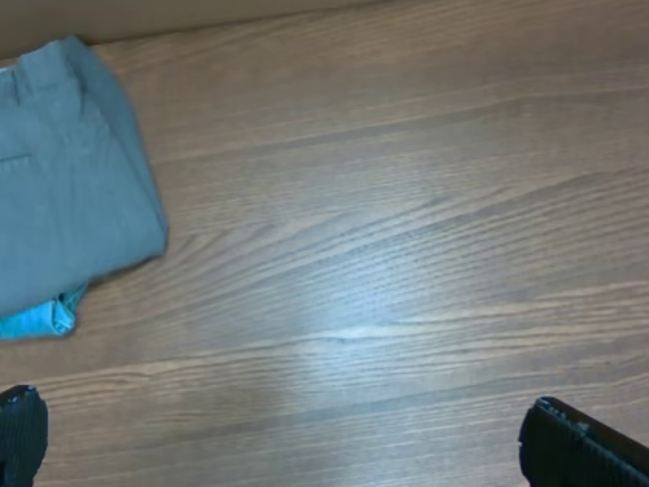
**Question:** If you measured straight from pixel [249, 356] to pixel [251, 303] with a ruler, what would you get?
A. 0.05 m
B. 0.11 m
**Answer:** A

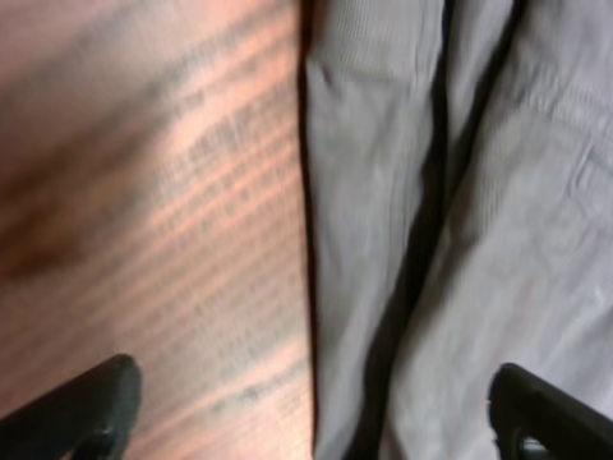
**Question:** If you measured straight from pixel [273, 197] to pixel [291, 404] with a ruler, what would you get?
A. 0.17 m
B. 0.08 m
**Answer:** B

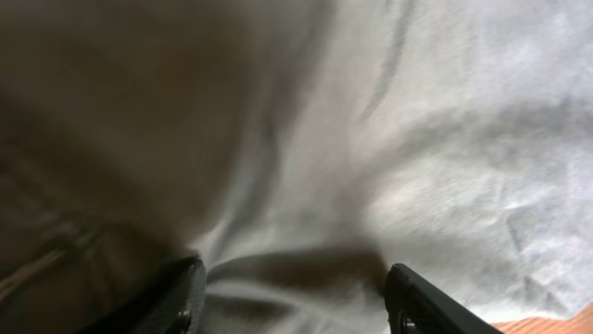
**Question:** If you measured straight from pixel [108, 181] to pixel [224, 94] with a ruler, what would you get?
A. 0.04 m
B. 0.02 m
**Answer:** A

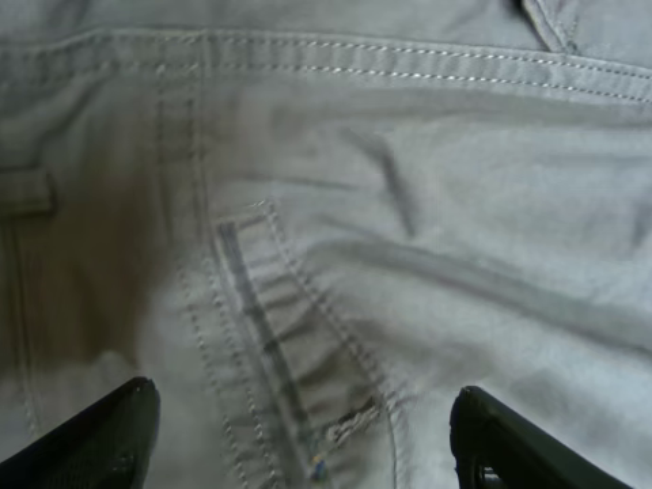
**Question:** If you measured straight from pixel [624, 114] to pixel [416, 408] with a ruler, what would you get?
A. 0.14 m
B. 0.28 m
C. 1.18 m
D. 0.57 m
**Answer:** A

